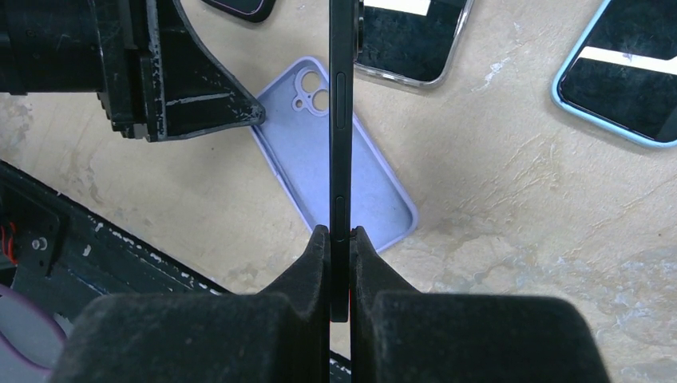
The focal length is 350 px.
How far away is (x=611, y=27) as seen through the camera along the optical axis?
7.74 inches

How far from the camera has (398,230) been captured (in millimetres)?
250

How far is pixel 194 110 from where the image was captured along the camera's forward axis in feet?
0.738

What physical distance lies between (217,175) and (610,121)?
0.921 feet

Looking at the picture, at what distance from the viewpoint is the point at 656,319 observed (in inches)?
8.08

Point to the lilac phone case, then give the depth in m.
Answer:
(304, 159), 0.269 m

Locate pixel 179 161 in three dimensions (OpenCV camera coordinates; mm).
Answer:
(-147, -32, 307)

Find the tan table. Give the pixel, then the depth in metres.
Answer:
(519, 199), 0.225 metres

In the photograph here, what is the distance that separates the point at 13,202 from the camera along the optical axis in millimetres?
360

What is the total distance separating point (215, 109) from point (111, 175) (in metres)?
0.173

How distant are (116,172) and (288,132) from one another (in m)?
0.186

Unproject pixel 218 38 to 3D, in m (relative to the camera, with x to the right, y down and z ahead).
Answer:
(-0.106, -0.133, 0.289)

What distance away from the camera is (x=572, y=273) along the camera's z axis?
0.714ft

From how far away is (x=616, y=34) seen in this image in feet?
0.643

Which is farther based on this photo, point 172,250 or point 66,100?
point 66,100

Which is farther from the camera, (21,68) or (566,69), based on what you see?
(566,69)

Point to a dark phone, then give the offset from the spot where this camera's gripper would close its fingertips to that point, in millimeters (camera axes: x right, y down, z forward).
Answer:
(342,120), offset (1, -40, -36)

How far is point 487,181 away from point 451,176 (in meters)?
0.023

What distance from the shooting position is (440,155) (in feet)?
0.784

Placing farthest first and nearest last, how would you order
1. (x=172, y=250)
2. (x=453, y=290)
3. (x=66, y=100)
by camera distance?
(x=66, y=100) → (x=172, y=250) → (x=453, y=290)
